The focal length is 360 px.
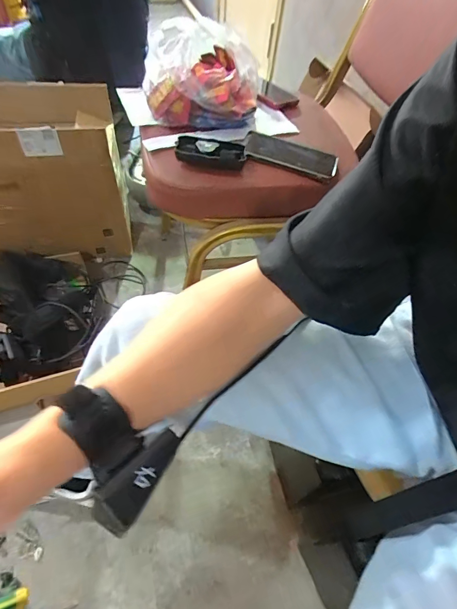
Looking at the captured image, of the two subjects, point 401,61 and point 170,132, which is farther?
point 401,61

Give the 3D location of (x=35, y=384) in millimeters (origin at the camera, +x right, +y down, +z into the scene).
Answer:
(-391, 162, 727)

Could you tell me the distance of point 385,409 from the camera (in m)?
0.387

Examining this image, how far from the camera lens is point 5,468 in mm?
199

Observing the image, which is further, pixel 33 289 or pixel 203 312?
pixel 33 289

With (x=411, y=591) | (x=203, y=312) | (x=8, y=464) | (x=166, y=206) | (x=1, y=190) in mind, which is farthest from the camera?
(x=1, y=190)

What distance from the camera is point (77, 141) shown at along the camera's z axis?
0.671 m

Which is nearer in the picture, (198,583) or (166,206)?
(166,206)

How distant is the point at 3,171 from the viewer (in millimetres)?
687

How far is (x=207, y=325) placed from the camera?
0.928 feet

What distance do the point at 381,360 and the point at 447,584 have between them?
199mm

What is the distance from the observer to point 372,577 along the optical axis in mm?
367

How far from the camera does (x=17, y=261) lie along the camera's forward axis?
0.867m

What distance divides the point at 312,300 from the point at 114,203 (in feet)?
2.647

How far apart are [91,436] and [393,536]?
371 millimetres

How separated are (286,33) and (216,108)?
0.541 m

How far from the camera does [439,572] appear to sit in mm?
318

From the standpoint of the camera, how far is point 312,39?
2.548 feet

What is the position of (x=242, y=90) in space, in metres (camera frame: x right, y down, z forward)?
(0.021, -0.330, 0.554)

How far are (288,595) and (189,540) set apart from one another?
0.680 ft

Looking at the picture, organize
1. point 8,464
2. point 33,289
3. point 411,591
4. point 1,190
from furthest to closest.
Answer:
1. point 33,289
2. point 1,190
3. point 411,591
4. point 8,464

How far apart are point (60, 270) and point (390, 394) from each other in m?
0.853

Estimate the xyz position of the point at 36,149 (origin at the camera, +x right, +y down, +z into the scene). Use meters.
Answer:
(-0.365, -0.294, 0.682)
